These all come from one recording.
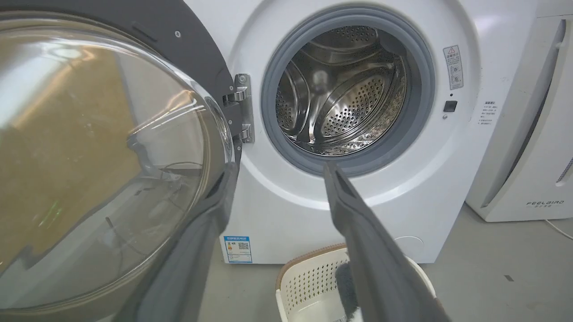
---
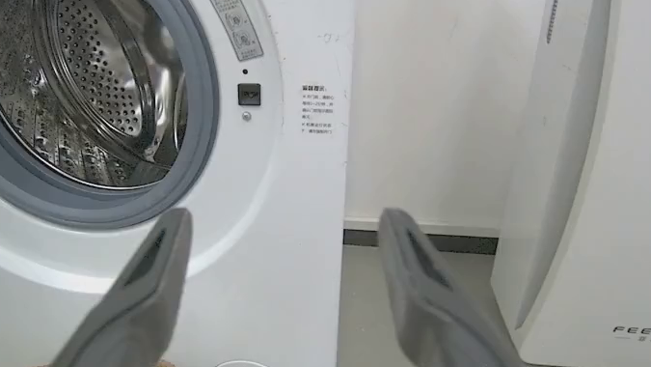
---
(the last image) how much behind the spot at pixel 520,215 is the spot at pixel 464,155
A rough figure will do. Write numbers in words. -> Eighteen centimetres.
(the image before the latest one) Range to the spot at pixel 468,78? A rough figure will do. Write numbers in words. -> Thirty-nine centimetres.
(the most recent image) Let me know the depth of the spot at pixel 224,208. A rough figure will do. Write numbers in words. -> Fifty-one centimetres.
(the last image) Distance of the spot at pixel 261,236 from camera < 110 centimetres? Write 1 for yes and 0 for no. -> 1
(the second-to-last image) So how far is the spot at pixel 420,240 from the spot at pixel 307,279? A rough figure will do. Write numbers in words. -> Thirty-one centimetres.
